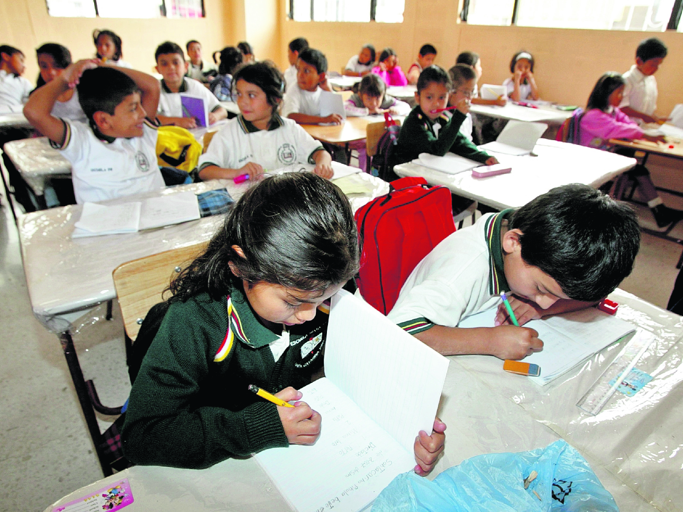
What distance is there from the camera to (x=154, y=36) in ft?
23.1

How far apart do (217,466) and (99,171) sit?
1.58 m

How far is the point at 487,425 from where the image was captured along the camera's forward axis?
75cm

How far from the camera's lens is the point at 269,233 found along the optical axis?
62 cm

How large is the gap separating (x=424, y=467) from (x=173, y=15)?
8.52m

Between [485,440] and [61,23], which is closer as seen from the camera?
[485,440]

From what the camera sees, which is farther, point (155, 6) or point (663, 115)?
point (155, 6)

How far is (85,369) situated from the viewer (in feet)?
5.83

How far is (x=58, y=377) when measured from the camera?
5.60 ft

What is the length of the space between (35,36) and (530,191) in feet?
23.8

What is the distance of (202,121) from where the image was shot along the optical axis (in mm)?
3097

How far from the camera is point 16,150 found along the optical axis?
2210 millimetres

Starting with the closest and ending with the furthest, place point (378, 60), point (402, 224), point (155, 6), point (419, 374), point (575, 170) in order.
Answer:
point (419, 374), point (402, 224), point (575, 170), point (378, 60), point (155, 6)

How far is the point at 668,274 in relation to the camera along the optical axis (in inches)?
102

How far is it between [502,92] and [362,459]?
13.0ft

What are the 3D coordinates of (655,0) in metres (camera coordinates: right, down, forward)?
(2.69, -2.18, 3.58)

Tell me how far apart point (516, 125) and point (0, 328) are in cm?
295

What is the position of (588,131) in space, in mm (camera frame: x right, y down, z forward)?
(1748, -880, 2967)

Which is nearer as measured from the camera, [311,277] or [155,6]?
[311,277]

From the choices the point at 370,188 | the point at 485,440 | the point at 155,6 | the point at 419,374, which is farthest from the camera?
the point at 155,6

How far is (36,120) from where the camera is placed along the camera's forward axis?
5.43 feet

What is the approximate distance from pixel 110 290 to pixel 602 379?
1.18m

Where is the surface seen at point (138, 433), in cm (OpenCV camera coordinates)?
(-31, 27, 64)
